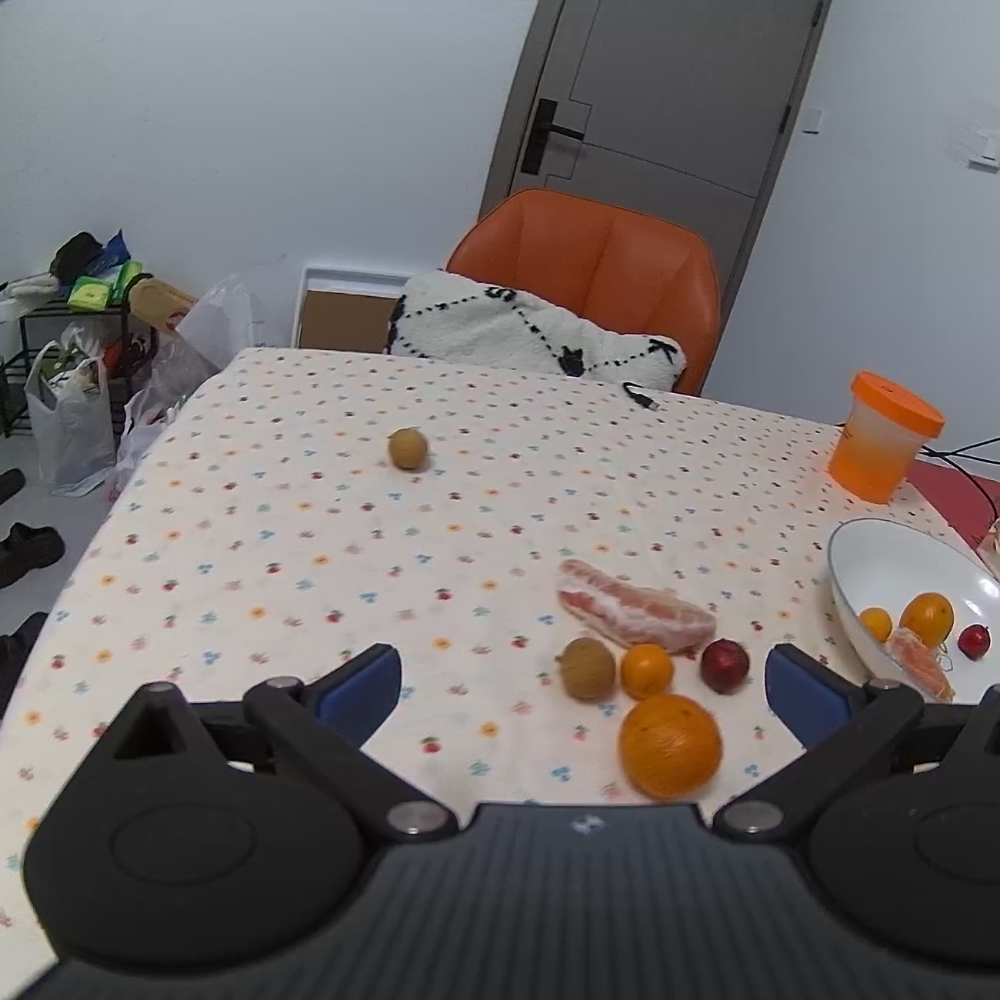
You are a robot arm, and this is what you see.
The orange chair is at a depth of 95.0 cm.
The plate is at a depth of 37.8 cm.
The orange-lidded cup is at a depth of 49.2 cm.
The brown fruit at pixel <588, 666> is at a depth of 24.4 cm.
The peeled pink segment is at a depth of 27.6 cm.
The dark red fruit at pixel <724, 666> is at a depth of 26.5 cm.
